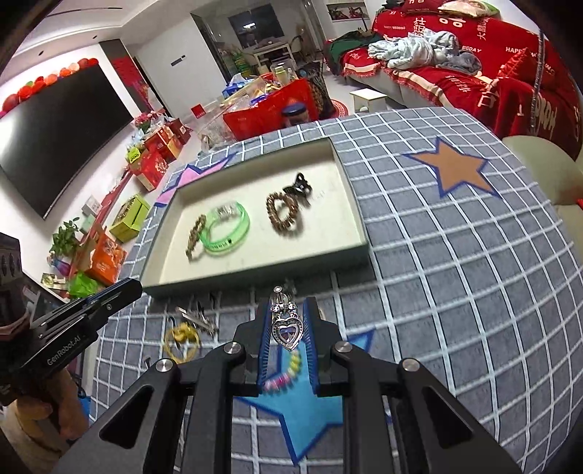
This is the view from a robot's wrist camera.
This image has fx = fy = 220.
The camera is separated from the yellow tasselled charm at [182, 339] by 0.227 meters.
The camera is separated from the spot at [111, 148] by 1.825 meters.
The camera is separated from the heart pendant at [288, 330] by 0.120 meters.
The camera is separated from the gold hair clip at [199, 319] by 0.232 meters.
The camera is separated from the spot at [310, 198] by 0.288 meters.
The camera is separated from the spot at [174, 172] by 0.528 meters.
